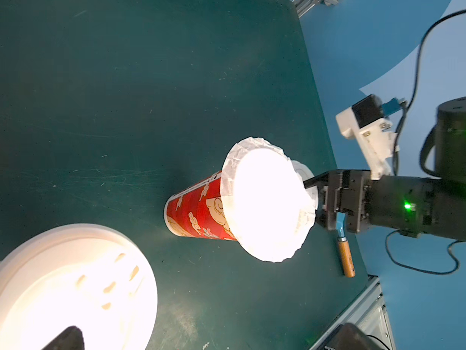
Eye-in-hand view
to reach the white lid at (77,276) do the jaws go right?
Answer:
Nope.
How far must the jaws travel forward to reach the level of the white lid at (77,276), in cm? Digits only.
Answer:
3.7
